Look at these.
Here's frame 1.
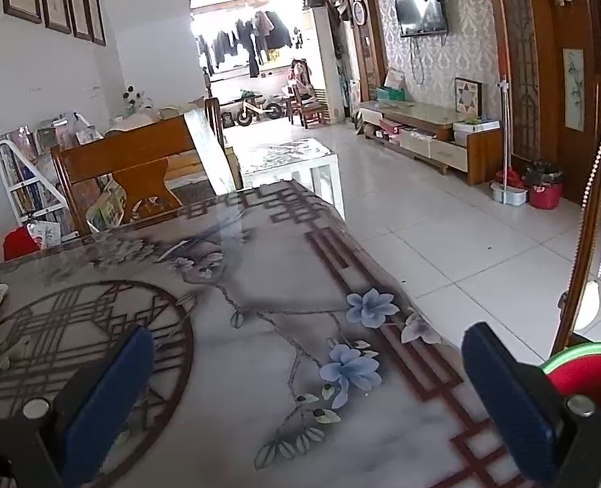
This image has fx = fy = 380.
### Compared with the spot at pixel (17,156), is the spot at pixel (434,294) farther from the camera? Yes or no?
Yes.

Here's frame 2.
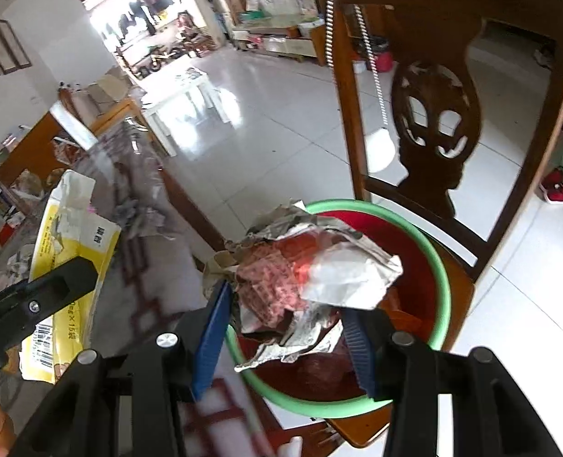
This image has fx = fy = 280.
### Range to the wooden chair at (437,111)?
Maybe 1.2 feet.

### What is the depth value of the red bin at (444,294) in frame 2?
0.8 feet or so.

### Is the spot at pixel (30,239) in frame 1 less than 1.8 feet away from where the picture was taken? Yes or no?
No.

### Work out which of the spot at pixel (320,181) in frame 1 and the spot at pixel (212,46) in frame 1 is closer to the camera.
The spot at pixel (320,181) in frame 1 sits closer.

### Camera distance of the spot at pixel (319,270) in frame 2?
Approximately 0.3 feet.

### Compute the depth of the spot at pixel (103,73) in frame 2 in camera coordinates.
Maybe 8.9 feet.

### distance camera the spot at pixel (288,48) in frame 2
Roughly 7.7 feet.

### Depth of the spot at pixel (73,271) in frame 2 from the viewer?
Close to 0.3 feet.

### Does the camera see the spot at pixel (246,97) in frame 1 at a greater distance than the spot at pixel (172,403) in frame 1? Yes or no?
Yes.

